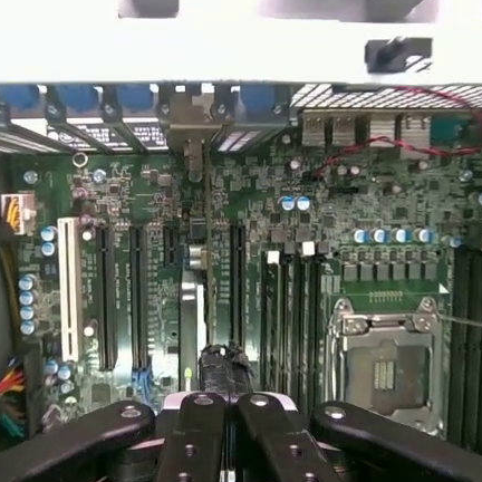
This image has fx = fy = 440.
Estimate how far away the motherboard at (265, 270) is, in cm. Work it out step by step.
Physical span ≈ 27.4 cm
Edge pixels: (19, 268), (453, 273)
Span in the image = √((453 - 19)² + (273 - 268)²) = 434 px
Distance = focal length × physical span / span in the image = 440 × 27.4 / 434 = 27.8 cm
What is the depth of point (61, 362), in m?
0.27
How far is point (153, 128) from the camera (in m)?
0.19
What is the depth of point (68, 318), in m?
0.26
